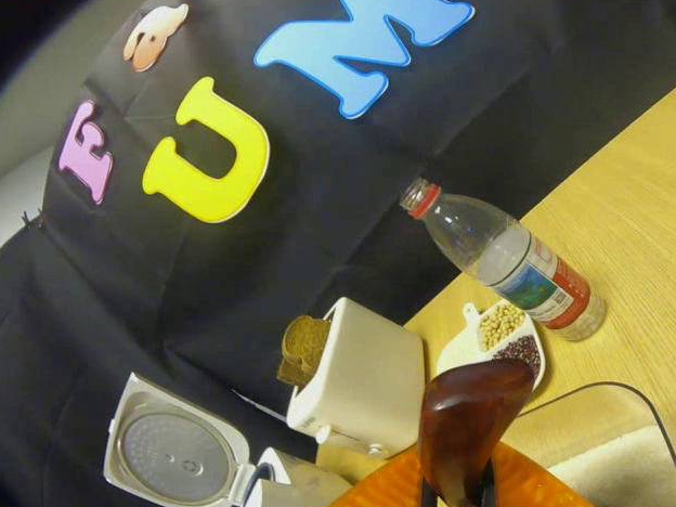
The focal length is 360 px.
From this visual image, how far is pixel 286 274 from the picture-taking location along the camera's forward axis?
2.693ft

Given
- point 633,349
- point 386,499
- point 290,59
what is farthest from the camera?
point 290,59

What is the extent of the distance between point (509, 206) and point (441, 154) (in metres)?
0.179

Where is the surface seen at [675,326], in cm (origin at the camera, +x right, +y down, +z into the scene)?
(26.0, 5.9, 17.2)

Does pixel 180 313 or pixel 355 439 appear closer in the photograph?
pixel 355 439

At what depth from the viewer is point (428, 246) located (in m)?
0.717

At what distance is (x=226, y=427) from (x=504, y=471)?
51.4 centimetres

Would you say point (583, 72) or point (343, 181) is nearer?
point (583, 72)

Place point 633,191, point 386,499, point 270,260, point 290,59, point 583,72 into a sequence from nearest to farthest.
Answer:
point 386,499, point 633,191, point 583,72, point 290,59, point 270,260

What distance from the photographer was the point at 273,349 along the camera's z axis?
0.925m

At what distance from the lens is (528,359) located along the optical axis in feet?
0.994

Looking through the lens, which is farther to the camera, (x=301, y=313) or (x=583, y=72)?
(x=301, y=313)

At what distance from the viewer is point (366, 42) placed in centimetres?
54.7

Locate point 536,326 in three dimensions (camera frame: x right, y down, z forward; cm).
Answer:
(21.7, 9.1, 33.2)

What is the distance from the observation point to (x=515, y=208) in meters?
0.616

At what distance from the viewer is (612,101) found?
431 millimetres

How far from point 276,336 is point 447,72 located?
79.6 cm

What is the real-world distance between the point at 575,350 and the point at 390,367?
0.238 m

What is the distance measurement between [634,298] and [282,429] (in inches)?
46.47

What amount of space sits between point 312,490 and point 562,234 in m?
0.494

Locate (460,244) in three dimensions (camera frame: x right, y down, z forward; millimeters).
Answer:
(91, -9, 248)

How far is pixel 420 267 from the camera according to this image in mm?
744

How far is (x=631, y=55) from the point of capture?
0.363 metres
